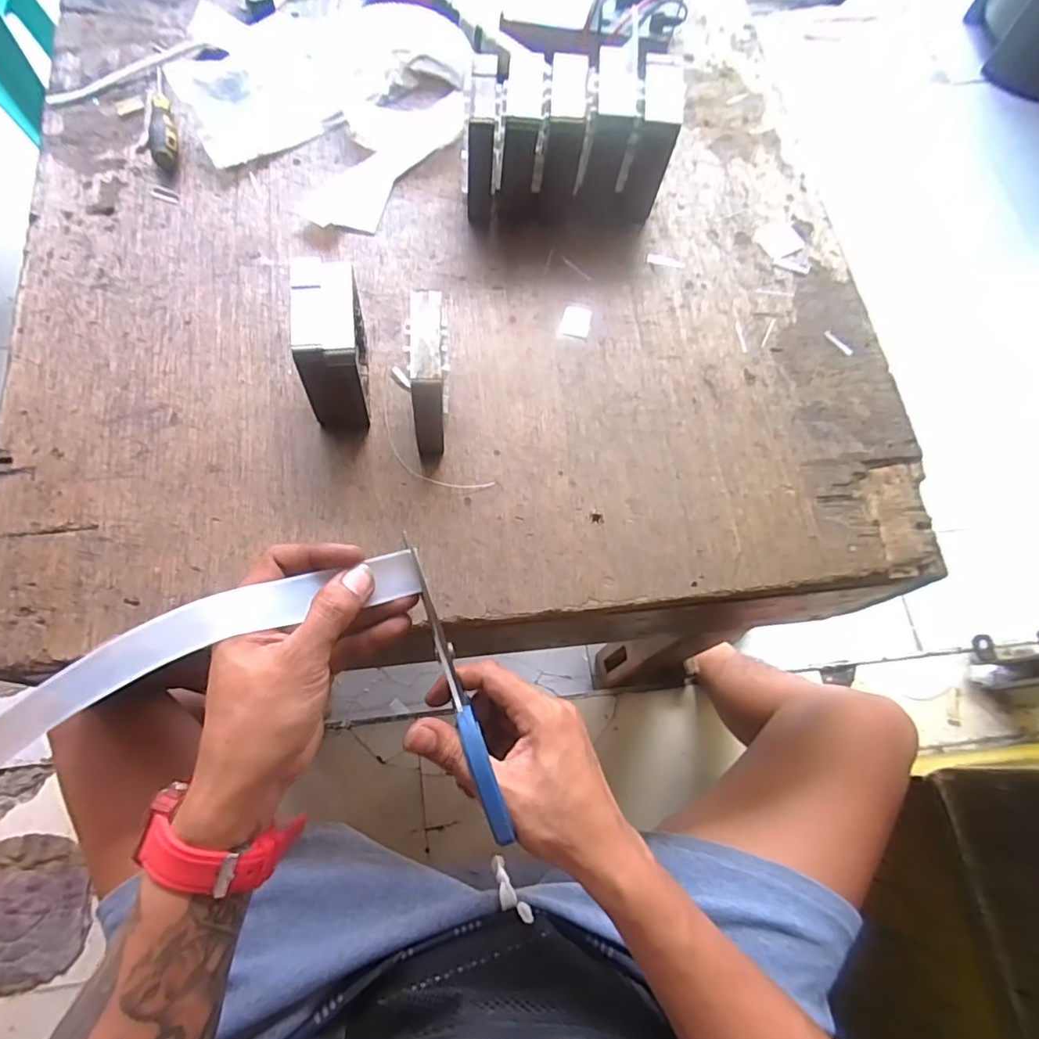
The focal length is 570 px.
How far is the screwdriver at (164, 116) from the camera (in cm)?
46.8
